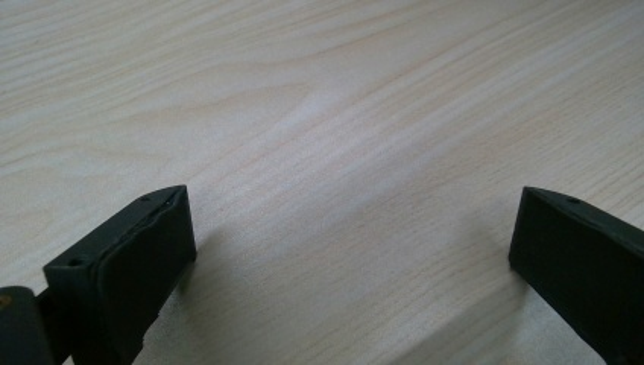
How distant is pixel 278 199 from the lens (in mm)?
105

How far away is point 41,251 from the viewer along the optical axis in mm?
99

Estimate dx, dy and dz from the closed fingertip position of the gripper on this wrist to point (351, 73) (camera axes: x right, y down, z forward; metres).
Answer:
(0.002, -0.050, 0.014)

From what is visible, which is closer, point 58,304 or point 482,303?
point 58,304

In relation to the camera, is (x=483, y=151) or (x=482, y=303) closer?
(x=482, y=303)

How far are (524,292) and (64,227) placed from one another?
13.9cm

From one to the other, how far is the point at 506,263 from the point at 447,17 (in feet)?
0.34

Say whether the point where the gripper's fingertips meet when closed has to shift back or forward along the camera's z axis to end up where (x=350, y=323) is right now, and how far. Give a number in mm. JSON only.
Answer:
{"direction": "back", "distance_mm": 24}

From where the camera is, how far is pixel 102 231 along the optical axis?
0.207 feet

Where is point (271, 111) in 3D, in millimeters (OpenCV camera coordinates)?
(-18, -26, 120)

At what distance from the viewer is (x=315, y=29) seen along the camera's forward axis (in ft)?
0.46

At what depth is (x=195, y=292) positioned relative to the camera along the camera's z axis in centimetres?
9.3

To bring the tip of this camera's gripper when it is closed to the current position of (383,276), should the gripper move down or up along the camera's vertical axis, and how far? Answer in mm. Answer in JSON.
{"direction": "down", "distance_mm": 19}

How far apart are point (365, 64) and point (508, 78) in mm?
55

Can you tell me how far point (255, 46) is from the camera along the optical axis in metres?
0.14

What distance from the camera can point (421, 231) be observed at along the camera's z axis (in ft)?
0.33

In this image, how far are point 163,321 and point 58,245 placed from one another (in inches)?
1.67

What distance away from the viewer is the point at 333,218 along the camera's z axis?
102mm

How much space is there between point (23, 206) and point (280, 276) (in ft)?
0.28

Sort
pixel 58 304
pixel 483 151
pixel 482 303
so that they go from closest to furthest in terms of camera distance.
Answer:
1. pixel 58 304
2. pixel 482 303
3. pixel 483 151

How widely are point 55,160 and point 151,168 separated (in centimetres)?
3.4

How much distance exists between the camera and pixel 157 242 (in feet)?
0.23

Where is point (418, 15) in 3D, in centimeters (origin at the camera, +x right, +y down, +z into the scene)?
(4.2, -7.2, 14.2)

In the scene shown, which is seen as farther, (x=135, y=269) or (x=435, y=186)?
(x=435, y=186)

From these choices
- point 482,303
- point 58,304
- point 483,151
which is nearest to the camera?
point 58,304

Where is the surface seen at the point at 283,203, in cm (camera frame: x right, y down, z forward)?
(-1.2, 0.6, 10.5)

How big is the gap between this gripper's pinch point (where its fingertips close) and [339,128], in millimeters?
27
